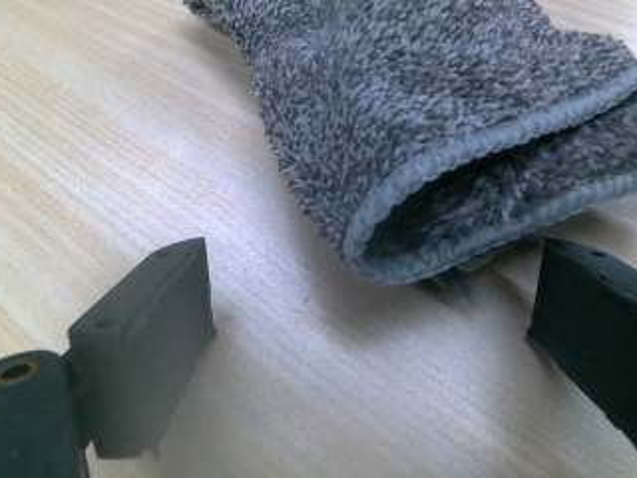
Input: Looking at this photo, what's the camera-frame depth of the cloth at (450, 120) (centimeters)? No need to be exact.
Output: 8 centimeters
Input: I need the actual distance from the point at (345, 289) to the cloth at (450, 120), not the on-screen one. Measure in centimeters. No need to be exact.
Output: 5 centimeters
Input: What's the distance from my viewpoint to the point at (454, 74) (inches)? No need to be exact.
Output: 3 inches
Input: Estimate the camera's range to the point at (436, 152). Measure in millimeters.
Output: 76 millimeters
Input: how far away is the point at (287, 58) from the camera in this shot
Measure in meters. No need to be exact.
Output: 0.10 meters
